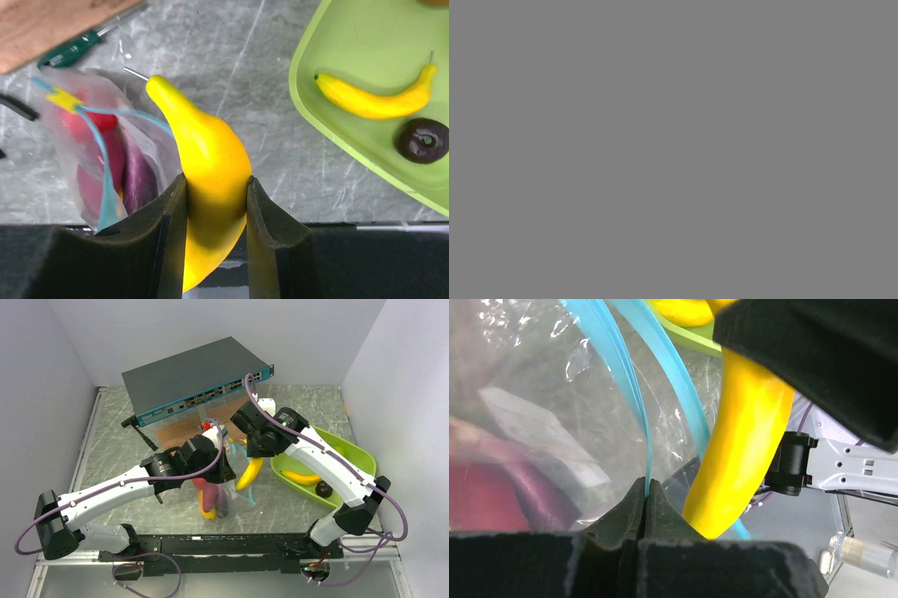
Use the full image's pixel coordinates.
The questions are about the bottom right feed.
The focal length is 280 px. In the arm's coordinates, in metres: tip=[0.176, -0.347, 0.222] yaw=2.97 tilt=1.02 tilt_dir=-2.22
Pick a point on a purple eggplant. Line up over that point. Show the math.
Purple eggplant: at (498, 496)
Spot straight below the gripper: (548, 463)
Offset right in the image ~ -0.051 m
Offset up in the image ~ -0.030 m
Image right, in the arm's axes = (cos(yaw), sin(yaw)) = (cos(2.97), sin(2.97)) = (-0.985, 0.171)
Image up, in the arm's axes = (-sin(yaw), cos(yaw)) = (-0.171, -0.985)
Move = offset right * image right + offset up * image up = -0.051 * (-0.985, 0.171) + (-0.030) * (-0.171, -0.985) = (0.055, 0.021) m
Goal = tip + move = (0.176, -0.347) + (0.055, 0.021) = (0.231, -0.326) m
Distance to move = sqrt(0.055**2 + 0.021**2) = 0.059 m
Lined up to begin with (within 0.02 m)? 0.059 >= 0.02, so no
